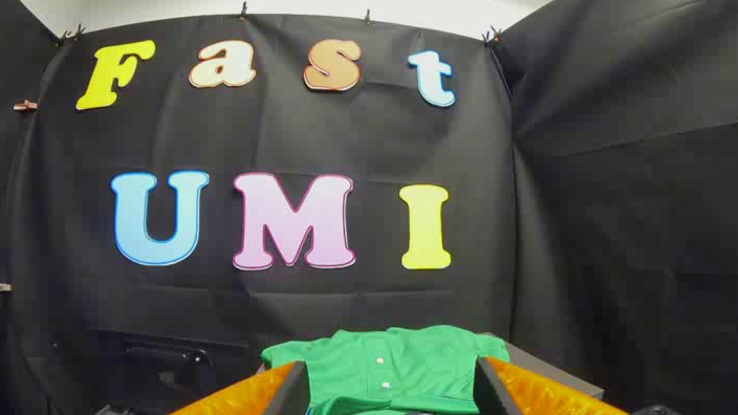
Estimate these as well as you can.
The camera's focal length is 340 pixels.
Question: From where this photo was taken, how far away is the green shirt at (389,385)?
Options: 0.322 m | 0.152 m | 1.450 m | 0.683 m
Answer: 0.322 m

Question: From where this photo was taken, how far away is the spot at (604,105)?
Options: 0.427 m | 1.862 m | 0.697 m | 1.139 m
Answer: 0.697 m

Question: From where this photo was taken, how far away is the spot at (503,330)?
Options: 0.264 m | 0.509 m | 0.137 m | 0.980 m
Answer: 0.980 m

Question: From where this photo was taken, how far away is the spot at (470,339)?
Options: 0.199 m | 0.416 m | 0.095 m | 0.045 m
Answer: 0.416 m

Question: From where this photo was taken, how far away is the spot at (613,55)?
Options: 0.260 m | 0.994 m | 0.406 m | 0.636 m
Answer: 0.636 m

Question: From where this photo was taken, how far away is the spot at (343,124)?
Options: 1.060 m | 0.660 m | 1.703 m | 0.411 m
Answer: 1.060 m

